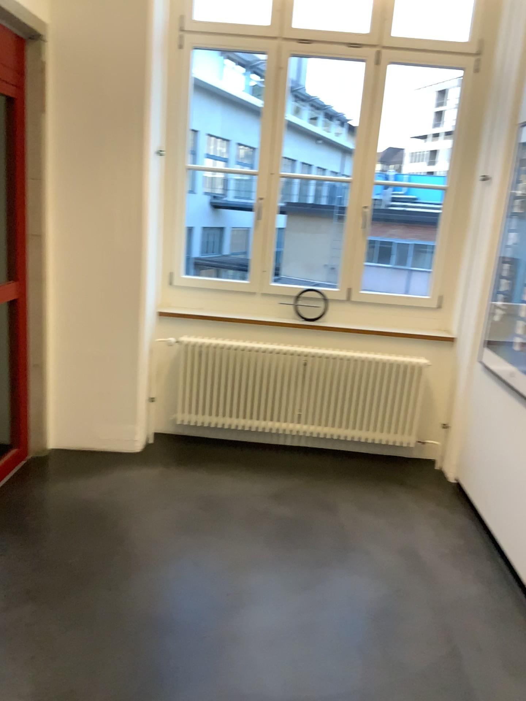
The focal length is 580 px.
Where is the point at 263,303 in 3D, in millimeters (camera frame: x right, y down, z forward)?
(7, -272, 4090)

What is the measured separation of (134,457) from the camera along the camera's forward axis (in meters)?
3.70

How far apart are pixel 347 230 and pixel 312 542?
2.03 metres

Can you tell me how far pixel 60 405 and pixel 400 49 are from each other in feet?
10.1

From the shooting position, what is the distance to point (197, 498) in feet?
10.7

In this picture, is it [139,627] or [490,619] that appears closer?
[139,627]

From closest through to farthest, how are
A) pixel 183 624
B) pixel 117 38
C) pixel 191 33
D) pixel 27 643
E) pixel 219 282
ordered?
pixel 27 643 → pixel 183 624 → pixel 117 38 → pixel 191 33 → pixel 219 282

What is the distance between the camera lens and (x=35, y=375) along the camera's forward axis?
3.55 meters

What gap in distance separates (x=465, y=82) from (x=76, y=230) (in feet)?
8.55

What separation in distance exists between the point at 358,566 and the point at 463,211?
2372 millimetres

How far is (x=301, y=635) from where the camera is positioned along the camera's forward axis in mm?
2256

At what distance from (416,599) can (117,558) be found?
4.37 ft

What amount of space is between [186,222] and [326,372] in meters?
1.40

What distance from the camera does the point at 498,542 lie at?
113 inches

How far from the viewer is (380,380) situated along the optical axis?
12.5 ft

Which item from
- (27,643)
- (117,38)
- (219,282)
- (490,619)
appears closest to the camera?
(27,643)

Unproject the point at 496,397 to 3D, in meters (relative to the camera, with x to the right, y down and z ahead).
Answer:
(1.24, 0.29, 3.10)

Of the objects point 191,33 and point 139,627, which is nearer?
point 139,627

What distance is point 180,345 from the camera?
3.86 meters

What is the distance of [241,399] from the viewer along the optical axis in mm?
3906

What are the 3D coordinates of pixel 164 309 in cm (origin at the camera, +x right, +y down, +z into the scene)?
(-67, -23, 399)

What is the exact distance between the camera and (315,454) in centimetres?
396

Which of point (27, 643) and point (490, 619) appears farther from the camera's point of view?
point (490, 619)
